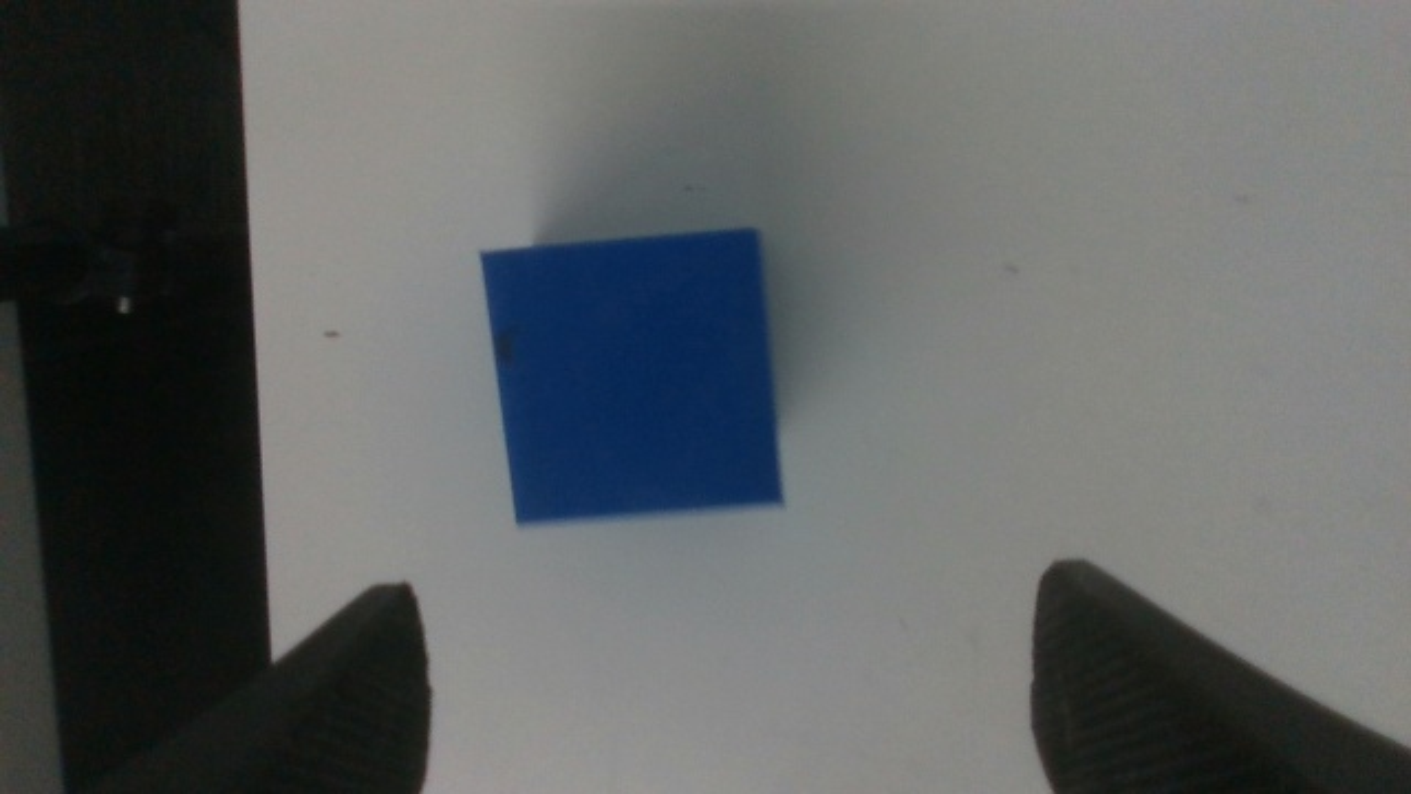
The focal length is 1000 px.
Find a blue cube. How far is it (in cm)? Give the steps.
Pixel: (636, 376)
Endpoints: (499, 389), (771, 365)
Apparent size = sqrt((771 - 499)^2 + (389 - 365)^2) = 273 px
Real size ≈ 4.9 cm
Distance from the camera = focal length * real size / apparent size = 1000 * 4.9 / 273 = 17.9 cm
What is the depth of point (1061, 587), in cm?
11.0
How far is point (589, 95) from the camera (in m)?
0.225
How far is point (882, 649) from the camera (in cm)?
24.2
